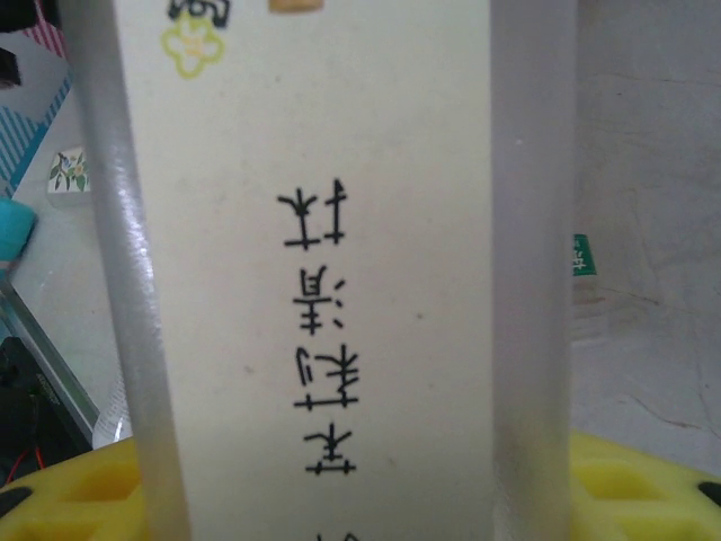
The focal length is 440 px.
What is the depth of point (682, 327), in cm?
19.9
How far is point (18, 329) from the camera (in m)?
0.458
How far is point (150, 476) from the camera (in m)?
0.058
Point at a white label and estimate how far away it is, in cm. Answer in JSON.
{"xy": [311, 145], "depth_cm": 5.4}
